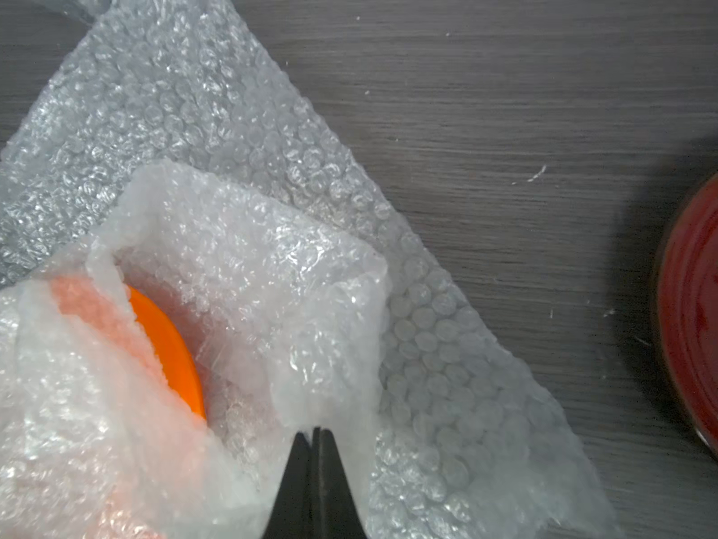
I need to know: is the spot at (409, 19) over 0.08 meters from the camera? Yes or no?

yes

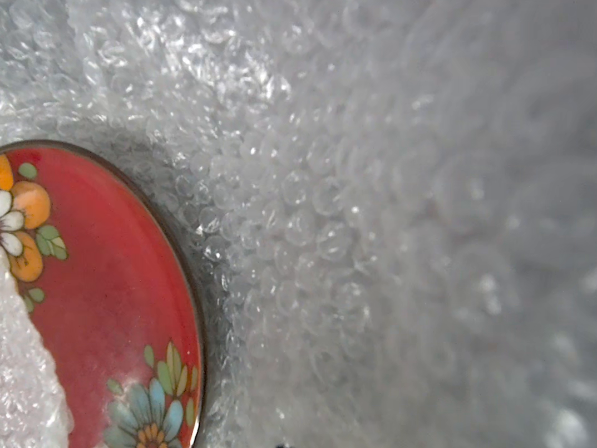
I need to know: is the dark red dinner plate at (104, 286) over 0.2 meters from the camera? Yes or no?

no

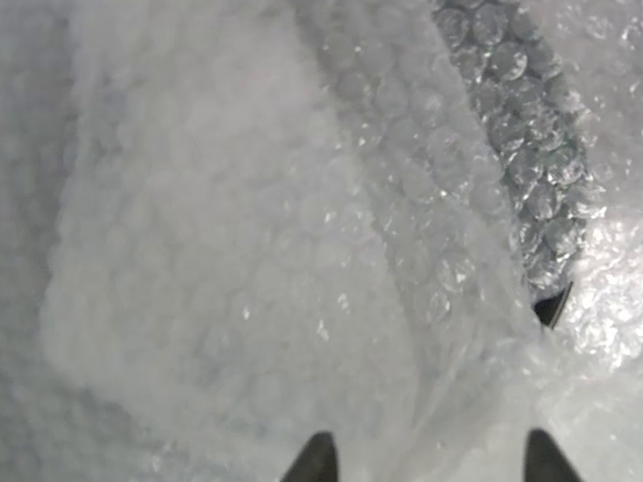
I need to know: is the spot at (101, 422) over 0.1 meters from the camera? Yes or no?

yes

